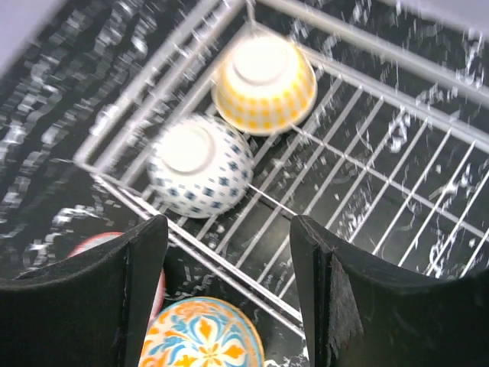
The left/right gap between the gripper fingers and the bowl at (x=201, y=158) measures 32 mm left.
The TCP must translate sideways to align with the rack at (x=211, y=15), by 36 mm left.
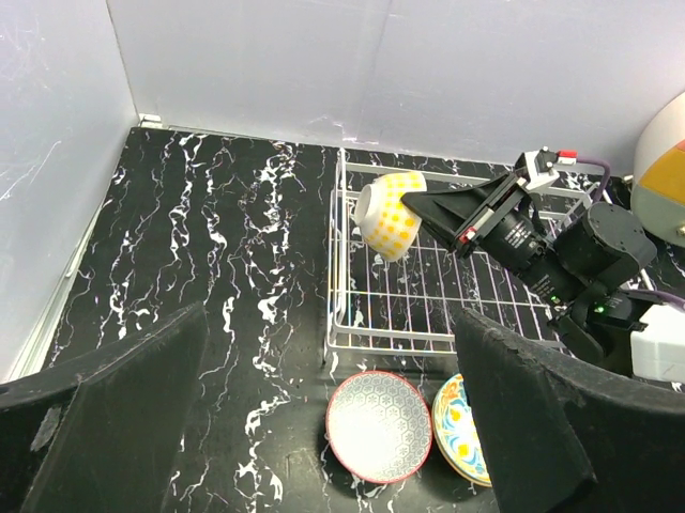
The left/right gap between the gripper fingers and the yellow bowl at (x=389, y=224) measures 63 mm right.
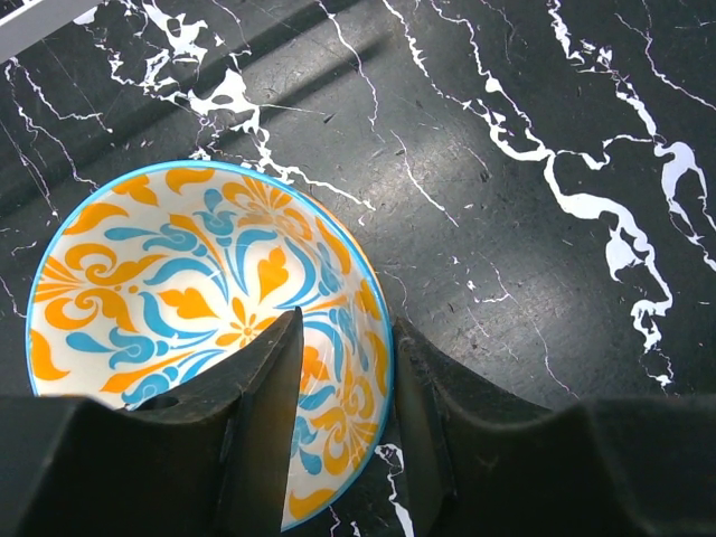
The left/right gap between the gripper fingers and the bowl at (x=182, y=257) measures 66 mm left.
